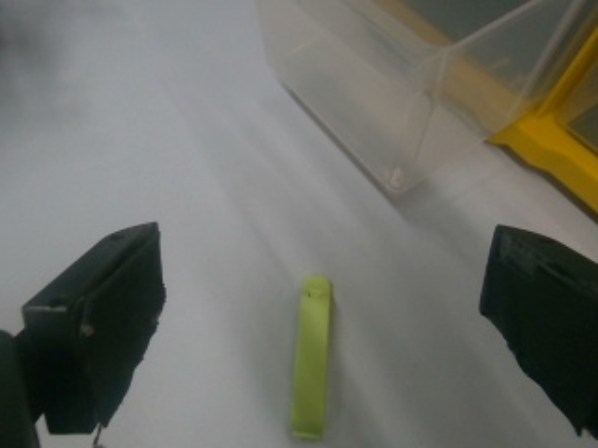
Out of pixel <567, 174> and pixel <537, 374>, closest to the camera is pixel <537, 374>.
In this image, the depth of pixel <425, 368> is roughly 17.1 centimeters.
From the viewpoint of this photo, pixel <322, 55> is 17.2 centimeters away.
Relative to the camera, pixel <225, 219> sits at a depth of 20.8 centimeters.
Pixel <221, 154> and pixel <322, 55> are 8.4 centimeters apart.
